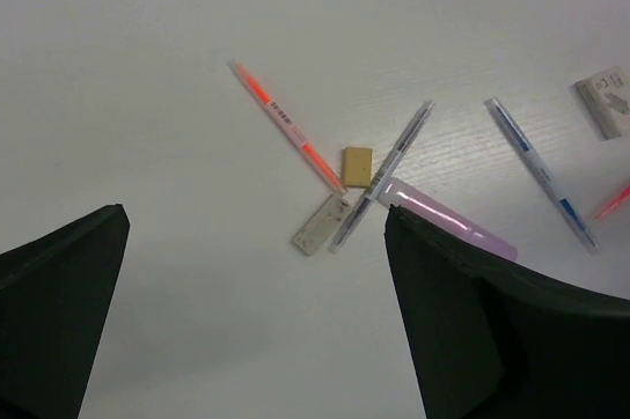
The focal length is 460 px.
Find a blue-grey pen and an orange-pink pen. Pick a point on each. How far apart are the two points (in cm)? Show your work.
Blue-grey pen: pixel (503, 117), depth: about 38.9 cm
Orange-pink pen: pixel (276, 112), depth: about 39.3 cm
Gap across the image: about 19.6 cm
Depth gap = 39.3 - 38.9 = 0.4 cm
Straight-line distance = sqrt(gap across the image^2 + depth gap^2) = sqrt(19.6^2 + 0.4^2) = 19.6 cm
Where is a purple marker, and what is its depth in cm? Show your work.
Location: (400, 193)
Opposite edges: (385, 189), (516, 254)
Size in the image = sqrt((516 - 385)^2 + (254 - 189)^2) = 146 px
Real size: about 11.9 cm
Distance = focal length * real size / size in the image = 460 * 11.9 / 146 = 37.5 cm
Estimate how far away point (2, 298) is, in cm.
8.3
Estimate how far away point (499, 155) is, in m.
0.385
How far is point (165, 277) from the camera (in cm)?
38.3
